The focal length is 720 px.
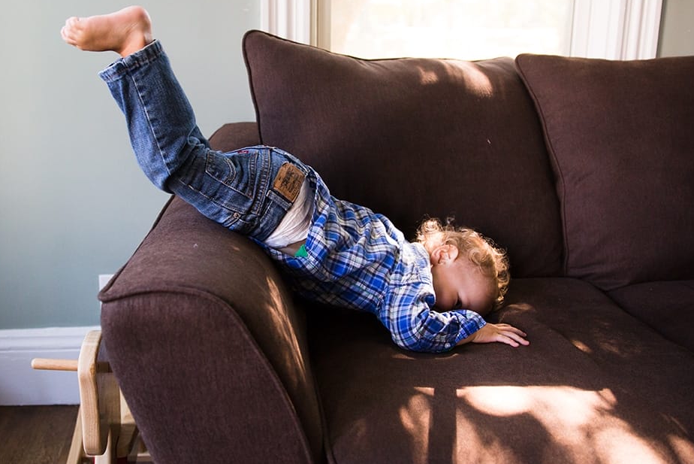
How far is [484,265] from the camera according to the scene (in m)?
1.60

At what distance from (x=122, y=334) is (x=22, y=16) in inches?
52.5

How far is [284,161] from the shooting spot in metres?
1.44

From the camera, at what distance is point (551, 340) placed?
145 centimetres

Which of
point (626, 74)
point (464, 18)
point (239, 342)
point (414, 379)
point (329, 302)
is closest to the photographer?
point (239, 342)

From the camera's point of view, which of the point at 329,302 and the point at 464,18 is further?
the point at 464,18

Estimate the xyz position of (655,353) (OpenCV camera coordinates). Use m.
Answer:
(0.61, 0.24, 1.41)

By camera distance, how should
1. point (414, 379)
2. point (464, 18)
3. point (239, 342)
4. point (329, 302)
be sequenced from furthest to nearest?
1. point (464, 18)
2. point (329, 302)
3. point (414, 379)
4. point (239, 342)

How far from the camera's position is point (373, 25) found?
229 cm

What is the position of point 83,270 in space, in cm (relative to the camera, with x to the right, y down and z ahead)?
(-78, 11, 214)

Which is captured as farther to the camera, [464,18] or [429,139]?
[464,18]

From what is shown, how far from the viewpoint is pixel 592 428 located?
3.72 ft

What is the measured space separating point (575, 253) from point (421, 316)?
0.61 metres

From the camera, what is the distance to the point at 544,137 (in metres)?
1.88

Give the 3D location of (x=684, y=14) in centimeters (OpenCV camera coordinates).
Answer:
(106, -68, 226)

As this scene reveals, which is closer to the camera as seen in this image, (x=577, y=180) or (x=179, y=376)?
(x=179, y=376)

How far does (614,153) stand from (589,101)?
0.15 meters

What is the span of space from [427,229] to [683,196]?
65cm

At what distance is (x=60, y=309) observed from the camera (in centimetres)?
215

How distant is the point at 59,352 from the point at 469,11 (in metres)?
1.65

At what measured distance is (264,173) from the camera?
1408 millimetres

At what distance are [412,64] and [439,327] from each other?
74cm

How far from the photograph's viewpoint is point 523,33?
2.36 metres
